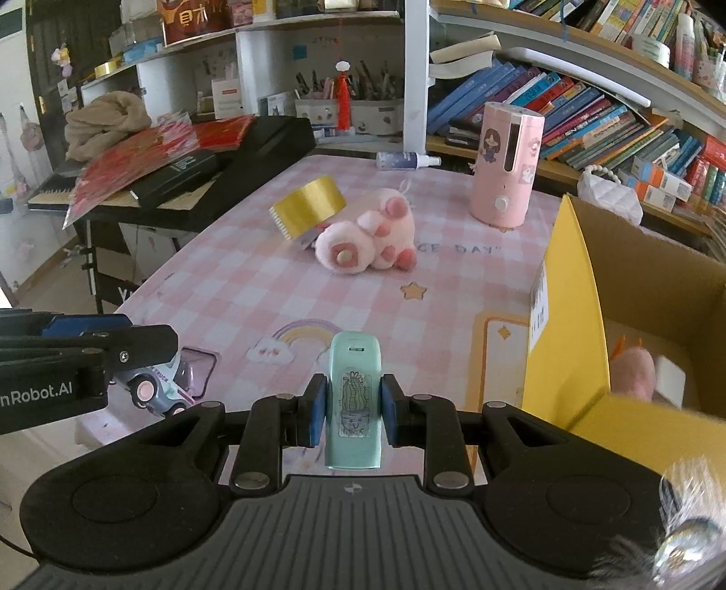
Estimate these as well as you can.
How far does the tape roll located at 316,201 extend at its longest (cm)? 7.6
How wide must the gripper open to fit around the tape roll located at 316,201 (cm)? 4.3
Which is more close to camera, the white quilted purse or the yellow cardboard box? yellow cardboard box
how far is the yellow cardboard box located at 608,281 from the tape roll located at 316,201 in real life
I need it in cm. 31.3
